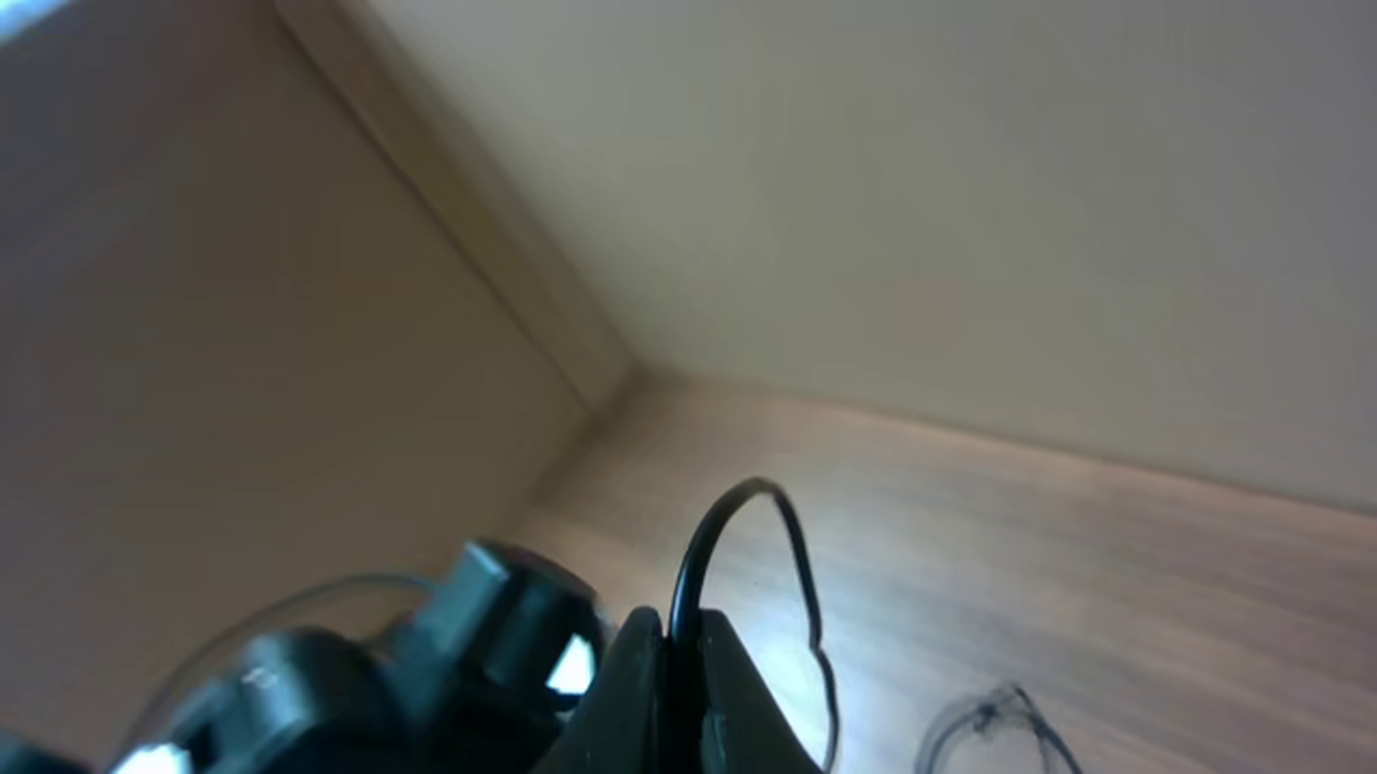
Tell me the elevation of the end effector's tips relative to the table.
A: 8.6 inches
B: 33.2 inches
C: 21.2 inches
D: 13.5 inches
C
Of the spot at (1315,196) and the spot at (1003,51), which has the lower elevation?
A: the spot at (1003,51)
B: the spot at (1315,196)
B
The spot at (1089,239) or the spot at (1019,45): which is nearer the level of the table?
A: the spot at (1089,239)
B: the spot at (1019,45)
A
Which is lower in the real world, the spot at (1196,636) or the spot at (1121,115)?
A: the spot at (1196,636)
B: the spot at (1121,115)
A
